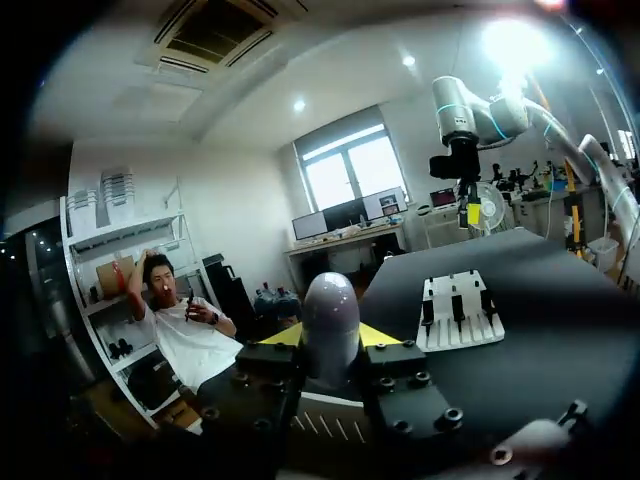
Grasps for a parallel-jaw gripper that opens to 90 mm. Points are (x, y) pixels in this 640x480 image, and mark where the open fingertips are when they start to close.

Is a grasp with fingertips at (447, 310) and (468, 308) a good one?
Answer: Yes

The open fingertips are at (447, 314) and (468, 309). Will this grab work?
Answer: Yes

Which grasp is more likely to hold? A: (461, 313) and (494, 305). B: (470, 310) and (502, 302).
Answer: B

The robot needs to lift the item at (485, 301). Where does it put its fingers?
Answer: [[476, 308], [496, 304]]

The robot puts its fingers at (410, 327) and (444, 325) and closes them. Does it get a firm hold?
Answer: Yes

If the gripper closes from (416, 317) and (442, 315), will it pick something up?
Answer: Yes

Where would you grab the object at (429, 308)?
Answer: [[417, 319], [439, 317]]

